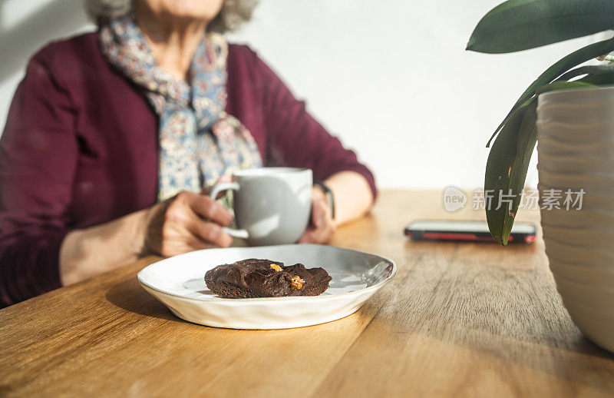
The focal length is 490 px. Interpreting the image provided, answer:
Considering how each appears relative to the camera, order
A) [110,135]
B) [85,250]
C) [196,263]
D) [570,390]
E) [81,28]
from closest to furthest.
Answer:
[570,390] → [196,263] → [85,250] → [110,135] → [81,28]

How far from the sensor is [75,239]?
26.6 inches

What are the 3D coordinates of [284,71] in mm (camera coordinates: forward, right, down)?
(1524, -71, -398)

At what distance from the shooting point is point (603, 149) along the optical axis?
25 centimetres

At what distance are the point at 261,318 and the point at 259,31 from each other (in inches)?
50.6

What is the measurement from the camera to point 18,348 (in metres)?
0.31

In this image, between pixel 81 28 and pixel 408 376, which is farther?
pixel 81 28

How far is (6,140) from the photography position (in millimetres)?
806

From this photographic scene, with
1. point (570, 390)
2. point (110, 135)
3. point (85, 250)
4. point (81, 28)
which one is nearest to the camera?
point (570, 390)

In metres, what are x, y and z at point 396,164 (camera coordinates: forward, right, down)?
(1.40, 0.26, -0.10)

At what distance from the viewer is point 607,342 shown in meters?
0.27

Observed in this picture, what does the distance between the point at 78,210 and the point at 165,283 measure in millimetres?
613

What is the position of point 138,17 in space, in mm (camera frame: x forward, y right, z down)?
(1019, -353, -380)

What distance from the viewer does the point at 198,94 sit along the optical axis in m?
1.00

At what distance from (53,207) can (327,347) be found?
66cm

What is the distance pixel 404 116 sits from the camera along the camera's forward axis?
3.95 feet

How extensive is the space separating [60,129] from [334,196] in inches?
20.2

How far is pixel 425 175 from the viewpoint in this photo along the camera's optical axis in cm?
123

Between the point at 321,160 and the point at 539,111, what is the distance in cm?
75

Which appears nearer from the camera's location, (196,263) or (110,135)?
(196,263)

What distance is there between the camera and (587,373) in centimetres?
26

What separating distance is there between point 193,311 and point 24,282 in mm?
446
